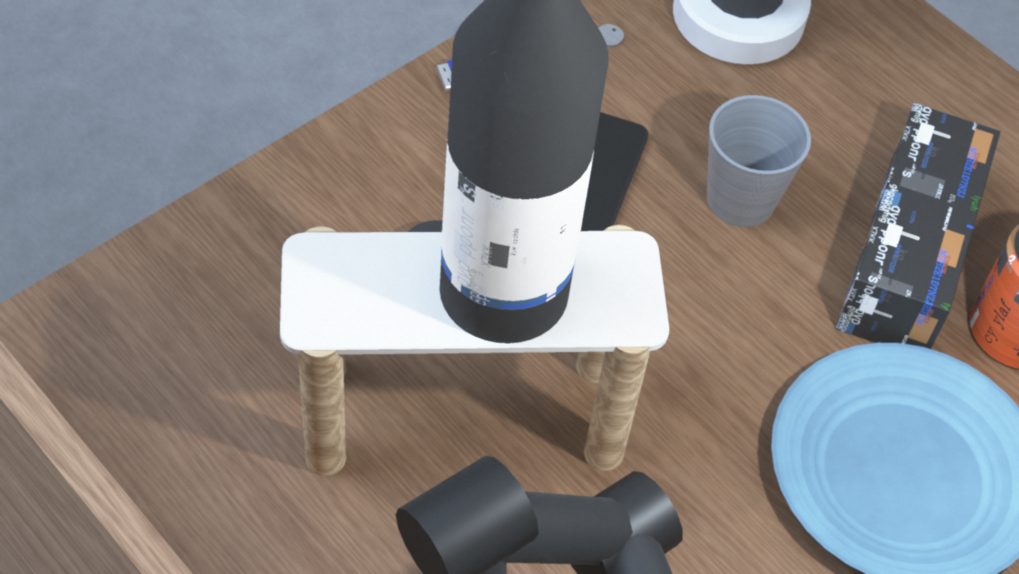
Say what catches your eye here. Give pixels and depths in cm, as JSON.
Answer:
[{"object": "box", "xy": [919, 230], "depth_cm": 128.9}, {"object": "cup", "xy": [755, 146], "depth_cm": 137.3}]

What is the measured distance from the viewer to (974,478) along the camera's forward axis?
124.1 cm

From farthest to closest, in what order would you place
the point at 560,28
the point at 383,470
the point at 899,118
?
1. the point at 899,118
2. the point at 383,470
3. the point at 560,28

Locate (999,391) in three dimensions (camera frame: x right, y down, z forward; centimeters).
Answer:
(37.5, 8.0, 126.6)

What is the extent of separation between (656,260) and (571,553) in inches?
10.28

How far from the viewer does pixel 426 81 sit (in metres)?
1.437

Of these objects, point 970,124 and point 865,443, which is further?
point 970,124

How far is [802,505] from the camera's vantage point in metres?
1.202

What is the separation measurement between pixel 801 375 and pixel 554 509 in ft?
1.256

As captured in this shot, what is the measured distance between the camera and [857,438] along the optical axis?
125.5cm

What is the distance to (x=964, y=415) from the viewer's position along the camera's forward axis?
49.89 inches

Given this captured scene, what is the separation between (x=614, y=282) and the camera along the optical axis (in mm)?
1126

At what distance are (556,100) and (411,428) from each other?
40.8 centimetres

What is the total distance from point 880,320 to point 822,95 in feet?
0.857

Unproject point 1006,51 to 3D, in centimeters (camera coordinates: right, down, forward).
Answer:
(80.5, -38.1, 267.5)

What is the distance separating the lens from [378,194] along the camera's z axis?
136.3 centimetres

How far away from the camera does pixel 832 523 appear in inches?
47.36

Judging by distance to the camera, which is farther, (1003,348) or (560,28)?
(1003,348)
